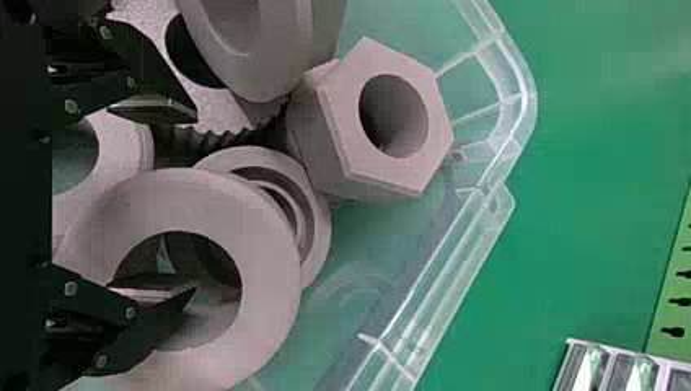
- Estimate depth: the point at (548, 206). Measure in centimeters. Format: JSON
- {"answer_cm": 43.3}
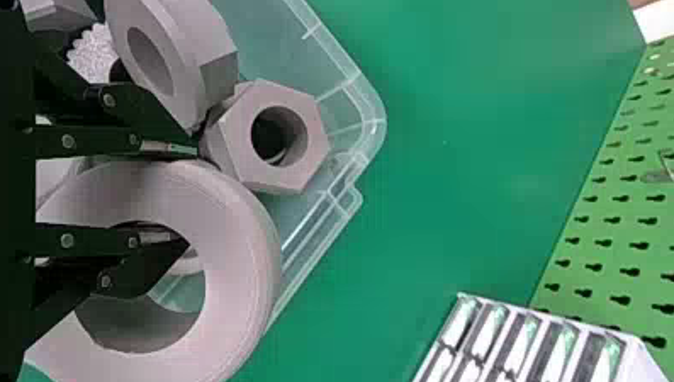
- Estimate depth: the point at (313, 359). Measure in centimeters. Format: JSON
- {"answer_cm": 42.2}
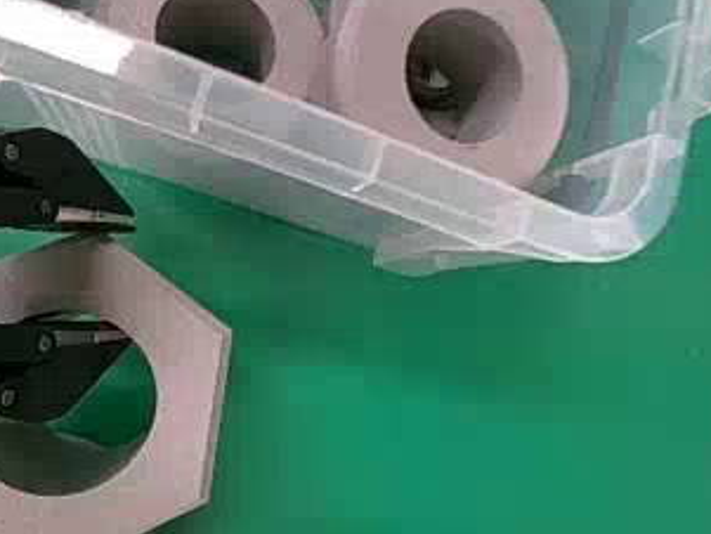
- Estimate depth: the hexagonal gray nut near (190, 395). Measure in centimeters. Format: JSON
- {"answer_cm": 14.7}
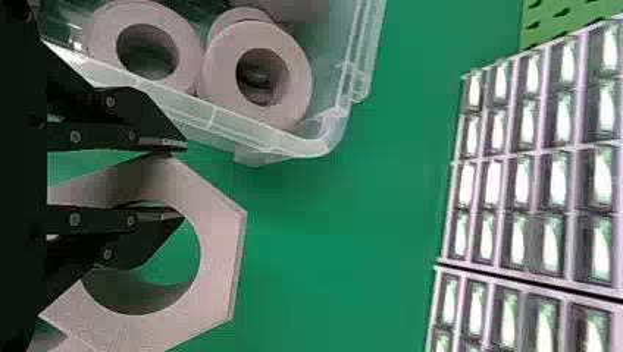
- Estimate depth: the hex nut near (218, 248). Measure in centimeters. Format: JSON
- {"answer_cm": 14.9}
